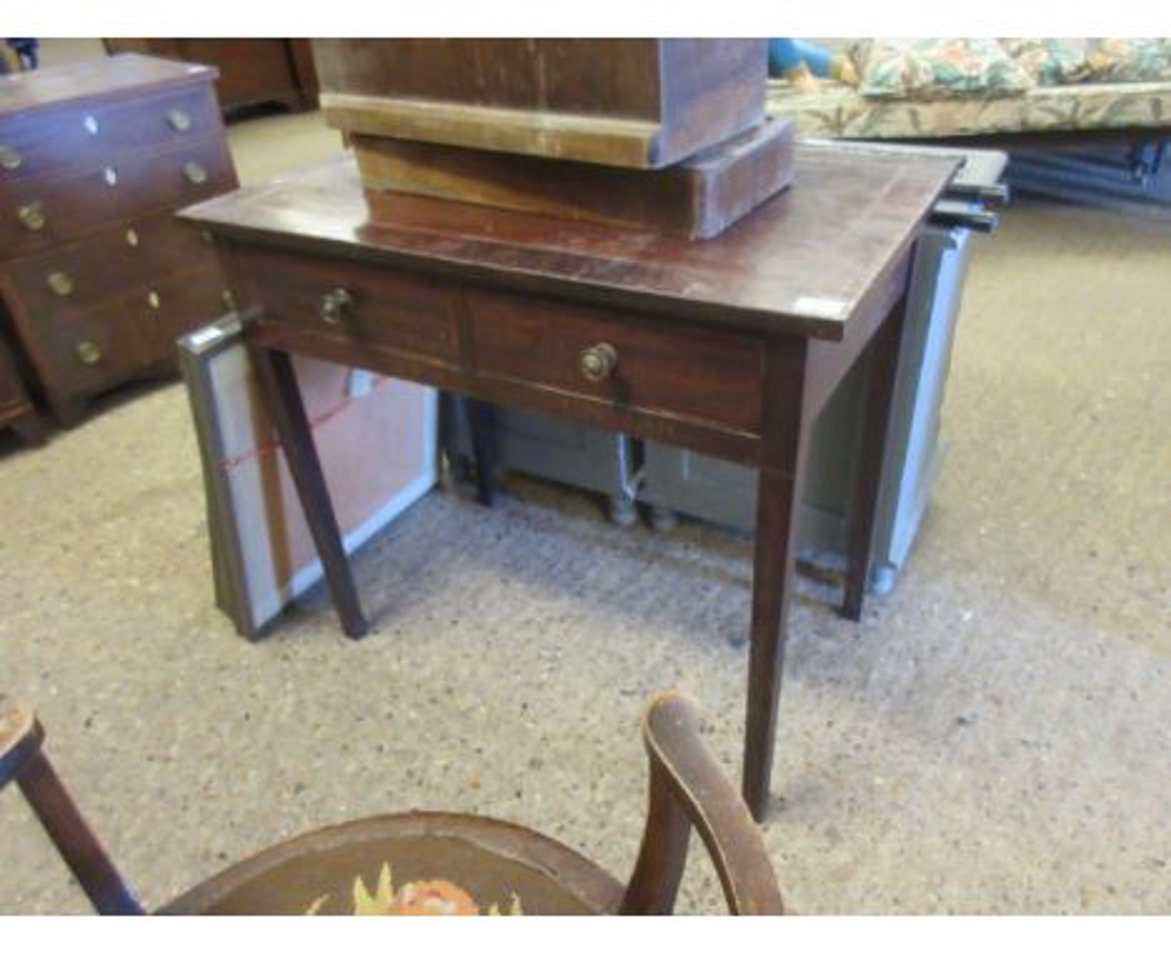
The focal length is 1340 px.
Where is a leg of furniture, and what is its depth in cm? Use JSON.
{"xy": [769, 629], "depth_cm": 160.9}
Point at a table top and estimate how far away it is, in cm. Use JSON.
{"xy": [631, 266], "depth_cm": 145.8}
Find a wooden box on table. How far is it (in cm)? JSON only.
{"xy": [561, 126], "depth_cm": 147.0}
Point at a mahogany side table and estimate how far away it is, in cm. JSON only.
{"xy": [604, 334], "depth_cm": 148.2}
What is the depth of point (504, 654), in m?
2.114
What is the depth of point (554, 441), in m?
2.365
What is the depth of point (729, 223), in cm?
153.8
